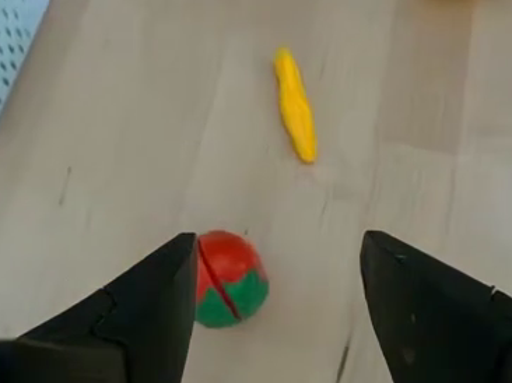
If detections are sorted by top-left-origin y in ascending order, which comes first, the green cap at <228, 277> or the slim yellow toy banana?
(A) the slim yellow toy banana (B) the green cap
(A)
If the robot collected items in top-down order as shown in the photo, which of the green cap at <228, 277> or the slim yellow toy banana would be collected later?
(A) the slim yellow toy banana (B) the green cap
(B)
